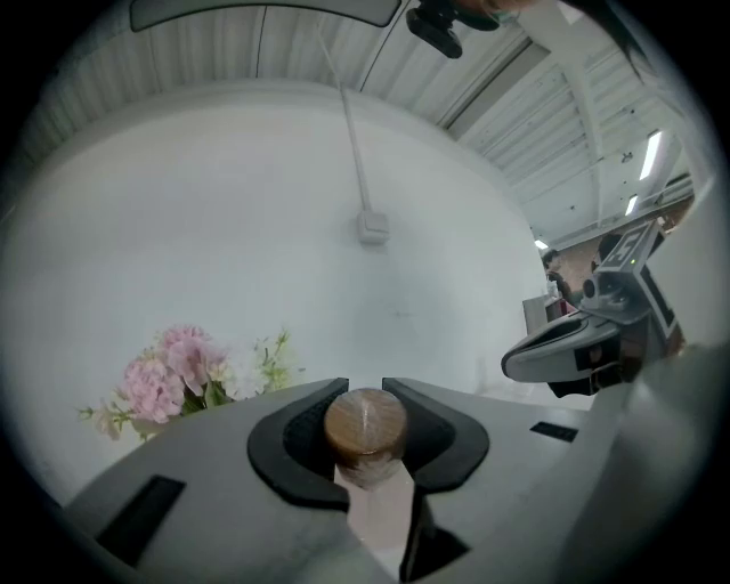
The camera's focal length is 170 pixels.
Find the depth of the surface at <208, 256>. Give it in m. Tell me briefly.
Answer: Close to 0.331 metres.
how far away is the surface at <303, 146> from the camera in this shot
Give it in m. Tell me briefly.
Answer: 0.509 metres, roughly.
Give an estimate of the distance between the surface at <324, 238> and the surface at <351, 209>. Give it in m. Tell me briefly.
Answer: Best guess: 0.149 metres.
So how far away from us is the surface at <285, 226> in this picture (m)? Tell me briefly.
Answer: 0.424 metres from the camera.
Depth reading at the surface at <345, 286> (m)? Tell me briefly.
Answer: Somewhere near 0.452 metres.
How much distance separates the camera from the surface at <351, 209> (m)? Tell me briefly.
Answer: 0.518 metres.
